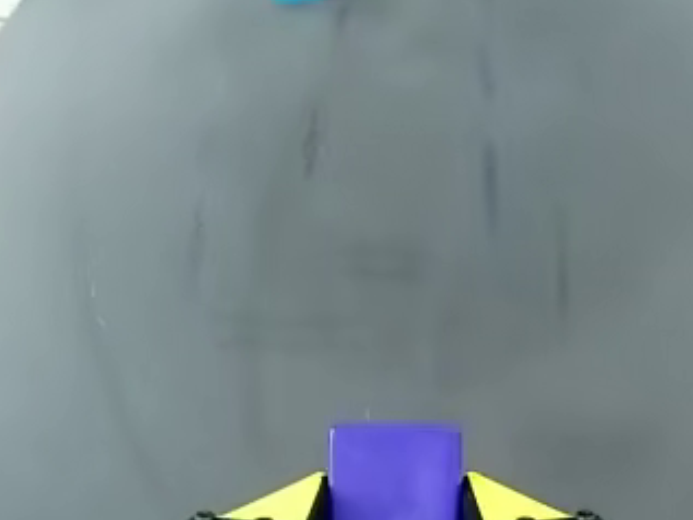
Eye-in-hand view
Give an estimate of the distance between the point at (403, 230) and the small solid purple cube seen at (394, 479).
Roughly 12.2 cm.

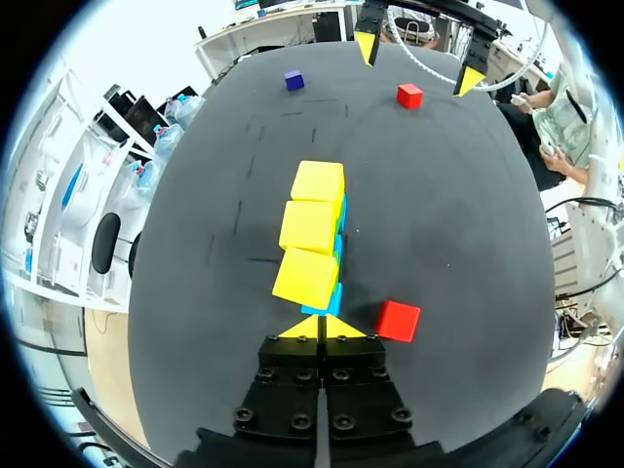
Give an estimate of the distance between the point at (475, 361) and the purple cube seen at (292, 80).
Roughly 49.7 cm.

